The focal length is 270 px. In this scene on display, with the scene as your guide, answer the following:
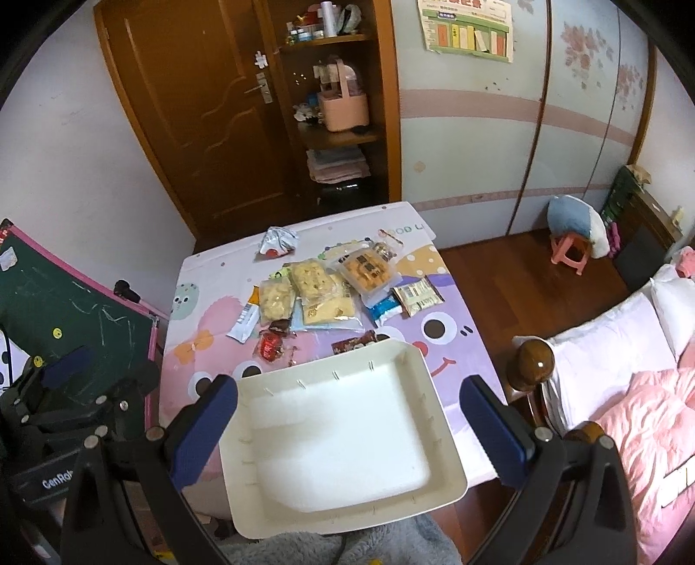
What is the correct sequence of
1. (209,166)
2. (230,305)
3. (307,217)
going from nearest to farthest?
(230,305)
(209,166)
(307,217)

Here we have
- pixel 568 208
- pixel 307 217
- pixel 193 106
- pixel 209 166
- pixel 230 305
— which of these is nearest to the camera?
pixel 230 305

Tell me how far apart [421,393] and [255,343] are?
1.062 feet

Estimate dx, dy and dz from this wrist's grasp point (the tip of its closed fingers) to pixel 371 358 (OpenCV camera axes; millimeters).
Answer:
(35, 56, 280)

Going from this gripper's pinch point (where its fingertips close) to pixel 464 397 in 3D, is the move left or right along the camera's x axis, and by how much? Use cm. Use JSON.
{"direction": "right", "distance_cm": 5.1}

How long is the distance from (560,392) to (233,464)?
0.70 m

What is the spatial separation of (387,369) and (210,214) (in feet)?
5.57

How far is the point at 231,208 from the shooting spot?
161.4 cm

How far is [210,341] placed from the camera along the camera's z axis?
51.2 centimetres

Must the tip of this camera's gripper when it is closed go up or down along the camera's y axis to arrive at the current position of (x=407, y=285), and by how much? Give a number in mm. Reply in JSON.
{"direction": "up", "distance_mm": 63}

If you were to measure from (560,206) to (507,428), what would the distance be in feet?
5.54

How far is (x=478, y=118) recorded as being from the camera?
80.4cm

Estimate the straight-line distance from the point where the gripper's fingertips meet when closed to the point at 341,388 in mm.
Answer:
317

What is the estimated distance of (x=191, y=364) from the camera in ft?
1.59

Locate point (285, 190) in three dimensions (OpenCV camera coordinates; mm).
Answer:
(-416, -716, 1615)

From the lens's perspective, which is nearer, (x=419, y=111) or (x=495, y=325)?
(x=419, y=111)

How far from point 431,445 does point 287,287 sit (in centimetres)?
38.2

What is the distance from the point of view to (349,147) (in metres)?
1.27

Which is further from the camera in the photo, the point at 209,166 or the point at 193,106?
the point at 209,166

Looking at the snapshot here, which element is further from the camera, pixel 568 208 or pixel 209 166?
pixel 209 166

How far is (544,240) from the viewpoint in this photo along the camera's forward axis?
1.42 meters

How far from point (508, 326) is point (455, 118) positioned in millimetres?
982

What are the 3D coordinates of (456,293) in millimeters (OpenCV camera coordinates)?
(217, -12, 503)

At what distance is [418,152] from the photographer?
3.020 ft

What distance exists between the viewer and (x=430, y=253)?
568 mm

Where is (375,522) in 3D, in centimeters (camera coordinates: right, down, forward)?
(3.5, 28.2, 24.8)

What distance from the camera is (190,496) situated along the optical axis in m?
0.33
